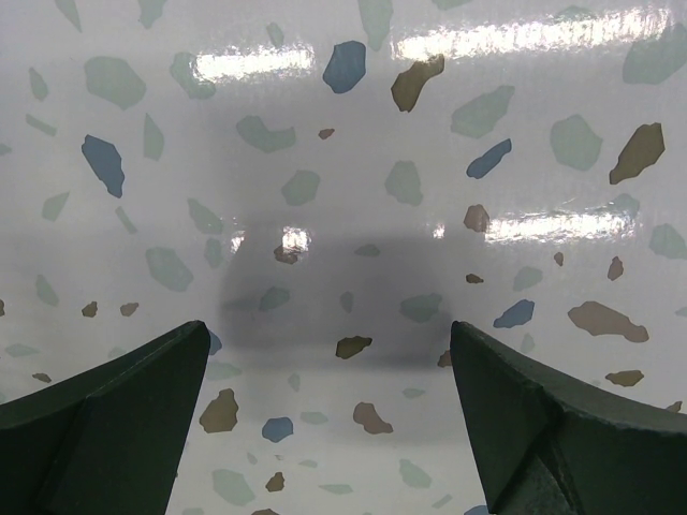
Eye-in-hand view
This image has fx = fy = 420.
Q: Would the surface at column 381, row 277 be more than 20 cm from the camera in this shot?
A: No.
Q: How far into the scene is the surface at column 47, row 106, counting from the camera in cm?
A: It's about 13.9 cm away.
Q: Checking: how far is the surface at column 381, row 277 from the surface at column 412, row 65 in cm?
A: It's about 7.0 cm.
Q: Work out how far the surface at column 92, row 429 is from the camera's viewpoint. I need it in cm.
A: 8.0 cm, roughly.
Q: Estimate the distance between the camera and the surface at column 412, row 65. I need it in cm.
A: Maybe 12.6 cm.
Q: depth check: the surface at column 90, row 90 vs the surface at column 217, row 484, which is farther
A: The surface at column 217, row 484 is farther.
